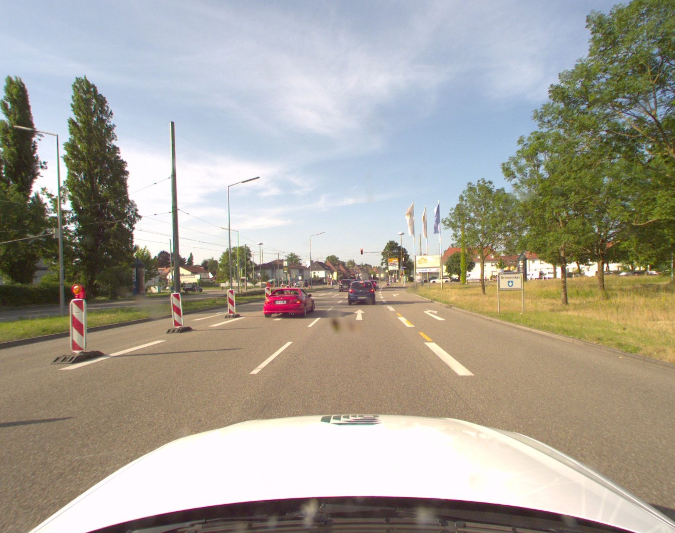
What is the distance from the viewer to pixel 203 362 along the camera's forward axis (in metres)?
6.58

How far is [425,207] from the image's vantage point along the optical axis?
47596 millimetres

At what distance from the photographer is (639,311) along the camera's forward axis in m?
12.4

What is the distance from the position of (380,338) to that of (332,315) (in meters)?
6.33

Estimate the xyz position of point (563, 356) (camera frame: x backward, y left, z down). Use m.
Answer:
(-6.77, -4.41, 1.72)

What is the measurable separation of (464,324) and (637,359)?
5425 mm

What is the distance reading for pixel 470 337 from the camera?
911 cm

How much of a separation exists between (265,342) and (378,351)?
302cm

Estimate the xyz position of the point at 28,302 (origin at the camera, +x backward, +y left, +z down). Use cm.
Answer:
(-3104, 2647, 313)

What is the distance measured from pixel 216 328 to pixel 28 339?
15.2 feet

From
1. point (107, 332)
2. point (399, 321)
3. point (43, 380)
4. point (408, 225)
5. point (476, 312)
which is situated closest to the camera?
point (43, 380)

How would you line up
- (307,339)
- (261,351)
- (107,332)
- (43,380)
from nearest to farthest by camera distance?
(43,380) < (261,351) < (307,339) < (107,332)

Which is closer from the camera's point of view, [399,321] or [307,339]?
[307,339]

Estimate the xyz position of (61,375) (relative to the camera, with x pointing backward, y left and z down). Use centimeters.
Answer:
(-599, 460, 180)

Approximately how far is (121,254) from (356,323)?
50363 mm

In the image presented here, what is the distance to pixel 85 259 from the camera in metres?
47.6

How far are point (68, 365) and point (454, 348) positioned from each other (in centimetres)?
769

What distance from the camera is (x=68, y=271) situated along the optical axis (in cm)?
4960

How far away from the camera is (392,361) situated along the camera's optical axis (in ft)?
21.4

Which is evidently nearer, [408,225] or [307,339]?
[307,339]

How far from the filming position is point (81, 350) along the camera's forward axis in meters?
7.29

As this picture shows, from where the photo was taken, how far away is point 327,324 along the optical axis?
487 inches

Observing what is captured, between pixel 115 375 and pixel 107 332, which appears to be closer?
pixel 115 375
